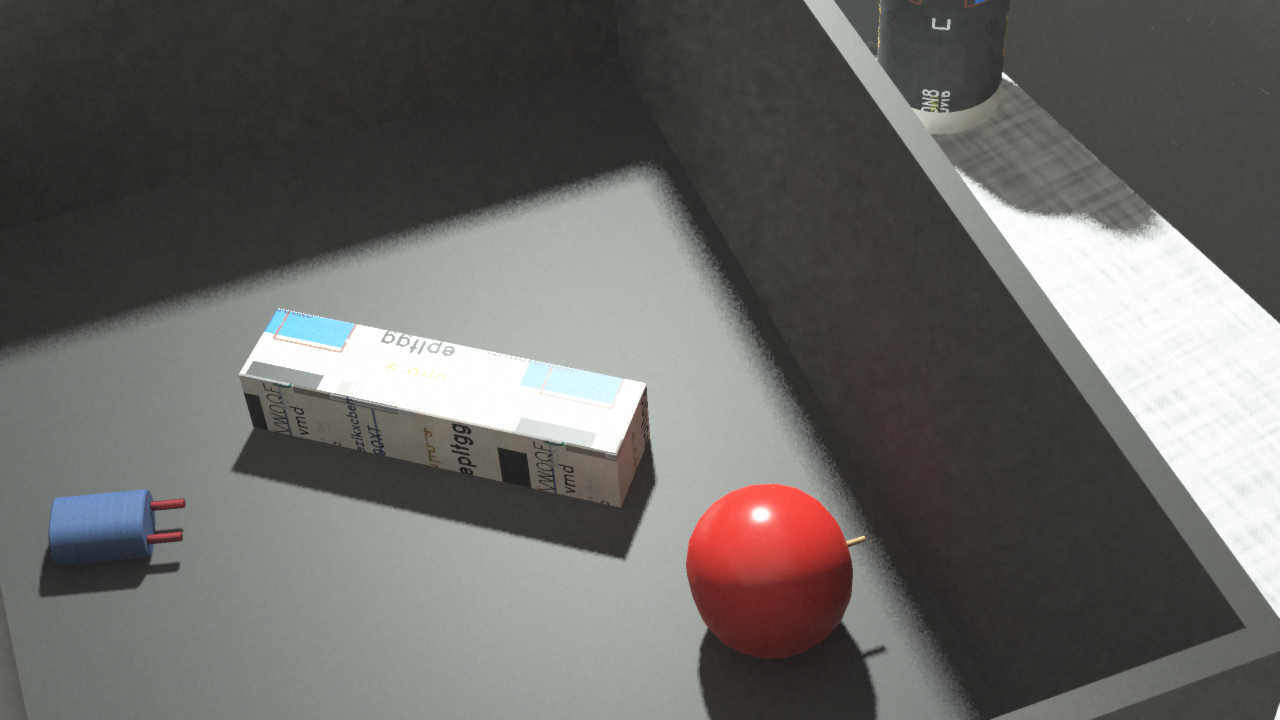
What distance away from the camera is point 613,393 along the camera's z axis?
94.3 centimetres

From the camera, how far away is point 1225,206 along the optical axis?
1216 mm

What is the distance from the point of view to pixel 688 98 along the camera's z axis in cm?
104.8

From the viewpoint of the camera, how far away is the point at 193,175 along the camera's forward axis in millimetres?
1110

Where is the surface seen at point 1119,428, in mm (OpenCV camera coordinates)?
(155, 22, 682)

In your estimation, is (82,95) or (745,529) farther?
(82,95)

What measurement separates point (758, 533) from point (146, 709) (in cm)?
27.0

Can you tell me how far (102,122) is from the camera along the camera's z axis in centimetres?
106.6

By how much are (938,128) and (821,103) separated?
26.5 cm

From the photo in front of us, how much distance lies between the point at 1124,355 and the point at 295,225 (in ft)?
1.38

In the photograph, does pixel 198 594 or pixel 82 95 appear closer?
pixel 198 594

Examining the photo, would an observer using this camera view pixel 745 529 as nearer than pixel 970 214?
No

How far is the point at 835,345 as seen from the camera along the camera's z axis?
0.94 m

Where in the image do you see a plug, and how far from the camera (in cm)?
(107, 527), 92.6 cm

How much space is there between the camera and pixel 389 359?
3.161ft

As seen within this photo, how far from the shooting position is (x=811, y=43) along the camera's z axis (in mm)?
847

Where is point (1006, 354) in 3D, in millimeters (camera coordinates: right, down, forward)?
(130, -2, 745)

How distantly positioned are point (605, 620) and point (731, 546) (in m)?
0.09
